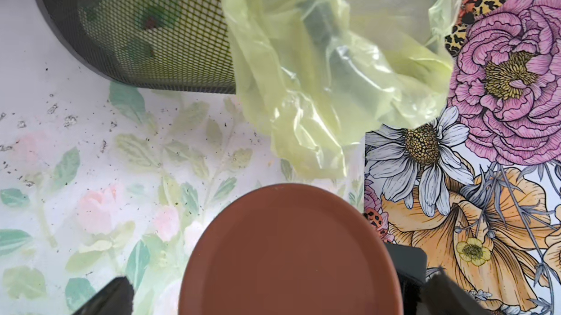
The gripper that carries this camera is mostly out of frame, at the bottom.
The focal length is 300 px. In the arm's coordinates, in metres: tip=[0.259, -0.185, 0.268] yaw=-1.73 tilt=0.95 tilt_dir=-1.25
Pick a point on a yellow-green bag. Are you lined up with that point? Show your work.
Yellow-green bag: at (302, 61)
Spot straight below the gripper: (203, 253)
Gap right in the image ≈ 0.018 m
Gap up in the image ≈ 0.070 m
Image right, in the arm's axes = (cos(yaw), sin(yaw)) = (cos(-1.73), sin(-1.73)) = (-0.159, -0.987)
Image up, in the arm's axes = (-sin(yaw), cos(yaw)) = (0.987, -0.159)
Move = gap right × image right + gap up × image up = 0.018 × (-0.159, -0.987) + 0.070 × (0.987, -0.159) = (0.066, -0.029) m
Goal = tip + move = (0.259, -0.185) + (0.066, -0.029) = (0.325, -0.214) m
Length of the move = √(0.066² + (-0.029)²) = 0.072 m
Lined up (within 0.02 m)? 0.072 ≥ 0.02, so no
